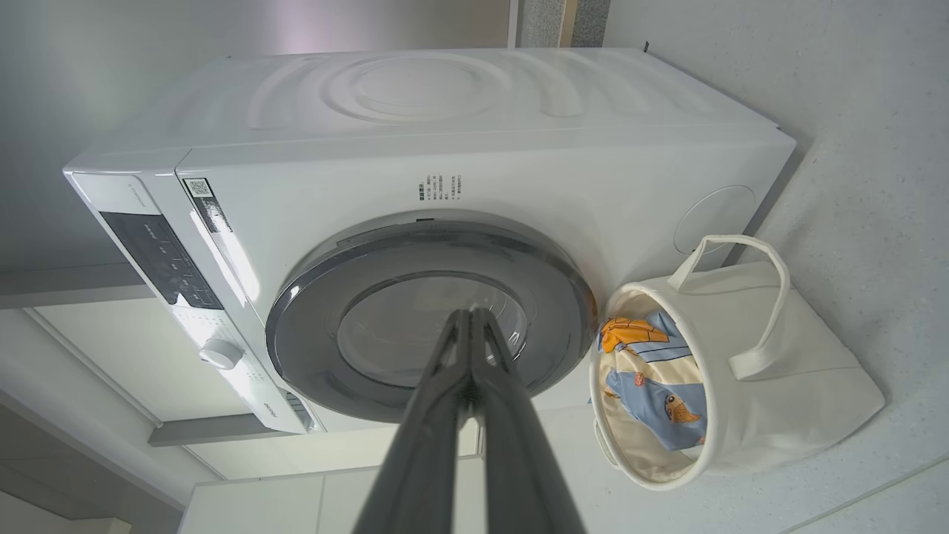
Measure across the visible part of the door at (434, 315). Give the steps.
Physical size ≈ 44.4 cm
Endpoints: (268, 348), (587, 285)
Apparent size = √((587 − 268)² + (348 − 285)²) = 325 px
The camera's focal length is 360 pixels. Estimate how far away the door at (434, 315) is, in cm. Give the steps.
Depth = focal length × physical size / apparent size = 360 × 44.4 / 325 = 49.2 cm
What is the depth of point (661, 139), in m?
0.418
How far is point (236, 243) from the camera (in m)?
0.427
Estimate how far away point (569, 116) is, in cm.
46.9
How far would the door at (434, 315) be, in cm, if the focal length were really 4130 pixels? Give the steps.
Depth = focal length × physical size / apparent size = 4130 × 44.4 / 325 = 564.2 cm
